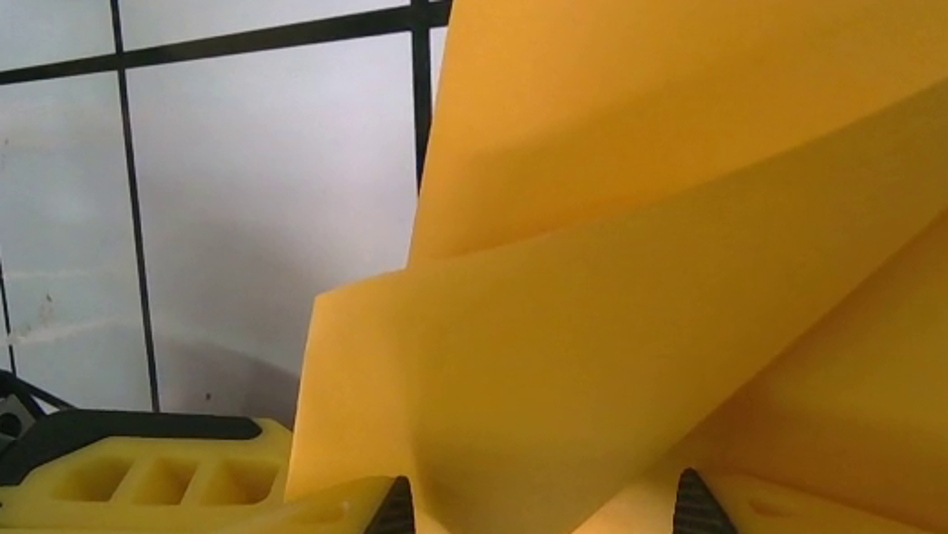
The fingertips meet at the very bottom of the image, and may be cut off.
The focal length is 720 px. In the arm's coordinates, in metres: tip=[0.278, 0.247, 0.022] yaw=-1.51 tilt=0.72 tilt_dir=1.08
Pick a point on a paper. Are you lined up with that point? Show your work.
Paper: at (713, 131)
Going straight down, the gripper lands at: (547, 510)
Gap right in the picture ≈ 0.019 m
Gap up in the picture ≈ 0.048 m
Picture right, in the arm's axes = (cos(yaw), sin(yaw)) = (cos(-1.51), sin(-1.51)) = (0.061, -0.998)
Picture up, in the arm's axes = (-sin(yaw), cos(yaw)) = (0.998, 0.061)
Move = gap right × picture right + gap up × picture up = 0.019 × (0.061, -0.998) + 0.048 × (0.998, 0.061) = (0.049, -0.016) m
Target = tip + move = (0.278, 0.247) + (0.049, -0.016) = (0.327, 0.231) m
Length of the move = √(0.049² + (-0.016)²) = 0.052 m
Lined up (within 0.02 m)? 0.052 ≥ 0.02, so no
